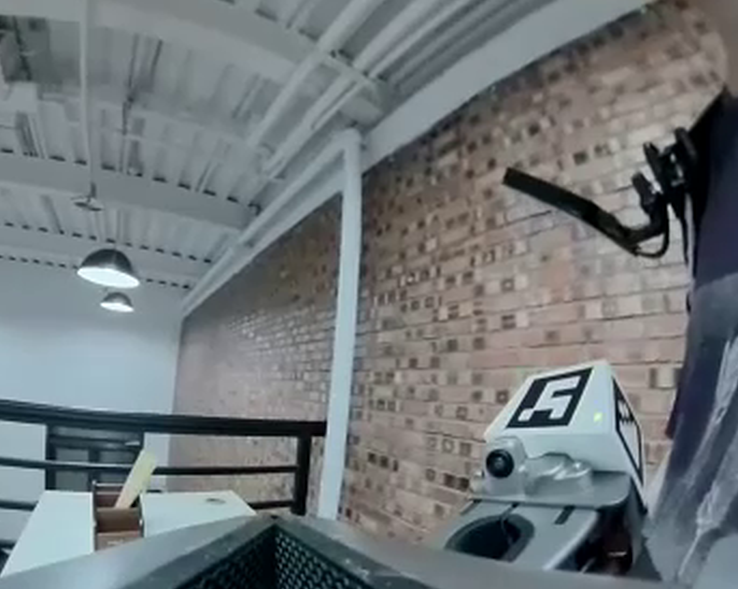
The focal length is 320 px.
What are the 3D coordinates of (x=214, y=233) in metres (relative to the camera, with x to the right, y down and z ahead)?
(-1.858, -0.828, 3.765)

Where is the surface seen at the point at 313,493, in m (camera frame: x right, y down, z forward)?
(-0.261, 1.095, 1.574)

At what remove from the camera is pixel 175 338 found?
518.2cm

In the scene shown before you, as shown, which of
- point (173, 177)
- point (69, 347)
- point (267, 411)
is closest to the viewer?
point (267, 411)

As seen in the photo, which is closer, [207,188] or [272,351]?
[272,351]

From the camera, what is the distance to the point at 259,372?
2435mm

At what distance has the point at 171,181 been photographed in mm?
2726

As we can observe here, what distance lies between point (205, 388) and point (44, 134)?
322.5 cm

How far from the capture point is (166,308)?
16.973 ft

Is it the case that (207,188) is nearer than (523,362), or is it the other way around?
(523,362)

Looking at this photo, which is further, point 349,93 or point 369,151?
point 369,151

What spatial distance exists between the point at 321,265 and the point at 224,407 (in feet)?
6.293

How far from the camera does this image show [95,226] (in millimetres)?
3267

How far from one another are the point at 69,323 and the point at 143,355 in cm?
142.9

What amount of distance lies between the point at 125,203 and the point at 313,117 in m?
1.957

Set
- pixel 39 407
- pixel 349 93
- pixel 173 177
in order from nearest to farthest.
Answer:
pixel 39 407
pixel 349 93
pixel 173 177

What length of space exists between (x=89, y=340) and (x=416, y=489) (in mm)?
5683

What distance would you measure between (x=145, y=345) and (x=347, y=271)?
506.0 centimetres

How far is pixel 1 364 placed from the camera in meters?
2.982

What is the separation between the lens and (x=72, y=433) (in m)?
3.811

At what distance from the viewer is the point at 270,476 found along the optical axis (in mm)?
1958

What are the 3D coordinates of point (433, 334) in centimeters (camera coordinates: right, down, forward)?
(25.1, 14.9, 129.9)

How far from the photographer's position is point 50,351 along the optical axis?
3.622 meters
